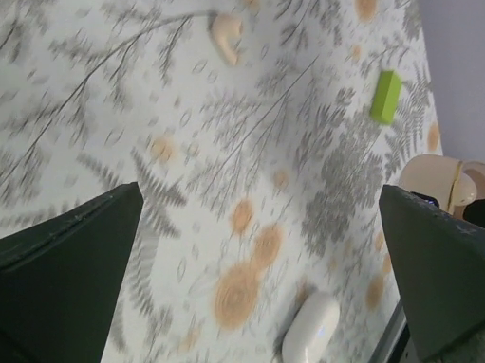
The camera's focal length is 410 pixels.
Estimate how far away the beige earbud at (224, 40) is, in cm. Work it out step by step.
Real size ~ 2.6 cm
Edge pixels: (223, 57), (228, 14)
Apparent size = sqrt((228 - 223)**2 + (57 - 14)**2) = 43 px
Distance = focal length * real size / apparent size = 410 * 2.6 / 43 = 24.8 cm
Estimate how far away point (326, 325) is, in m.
0.33
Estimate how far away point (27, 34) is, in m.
0.17
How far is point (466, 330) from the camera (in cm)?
8.5
